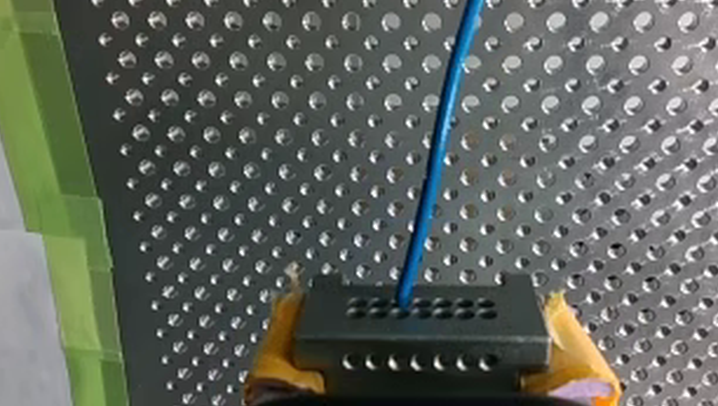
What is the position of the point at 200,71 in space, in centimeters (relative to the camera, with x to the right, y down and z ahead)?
(-8.2, -6.8, 37.7)

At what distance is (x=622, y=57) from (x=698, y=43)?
3.4 centimetres

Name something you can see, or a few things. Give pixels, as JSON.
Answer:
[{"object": "connector", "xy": [463, 315]}]

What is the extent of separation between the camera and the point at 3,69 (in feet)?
1.31

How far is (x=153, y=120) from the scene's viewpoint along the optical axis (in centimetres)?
39.4

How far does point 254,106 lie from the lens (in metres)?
0.38

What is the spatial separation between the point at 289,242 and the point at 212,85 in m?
0.10

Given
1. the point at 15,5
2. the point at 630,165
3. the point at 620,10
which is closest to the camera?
the point at 620,10

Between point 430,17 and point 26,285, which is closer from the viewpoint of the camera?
point 430,17

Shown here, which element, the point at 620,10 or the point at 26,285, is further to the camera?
the point at 26,285

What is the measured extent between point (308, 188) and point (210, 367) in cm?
14.3

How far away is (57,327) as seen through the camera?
0.47 meters

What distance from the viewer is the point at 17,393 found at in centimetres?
49.9

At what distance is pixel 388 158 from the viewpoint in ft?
1.24

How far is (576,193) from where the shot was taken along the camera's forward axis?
0.36 m

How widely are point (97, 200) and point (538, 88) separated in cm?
25.6

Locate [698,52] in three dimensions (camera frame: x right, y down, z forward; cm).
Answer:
(16.0, -7.1, 32.6)

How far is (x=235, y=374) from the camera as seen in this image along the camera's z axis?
454 millimetres
